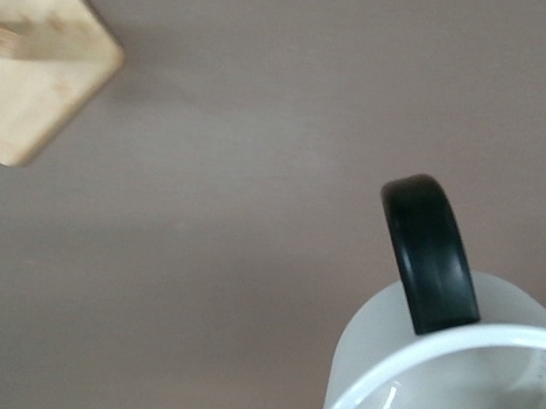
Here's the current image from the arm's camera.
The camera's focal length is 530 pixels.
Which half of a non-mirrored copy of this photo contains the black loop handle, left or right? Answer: Right.
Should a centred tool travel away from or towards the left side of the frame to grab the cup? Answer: Away from.
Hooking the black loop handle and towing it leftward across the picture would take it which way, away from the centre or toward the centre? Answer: Toward the centre.
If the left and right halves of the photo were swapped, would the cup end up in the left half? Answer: Yes.
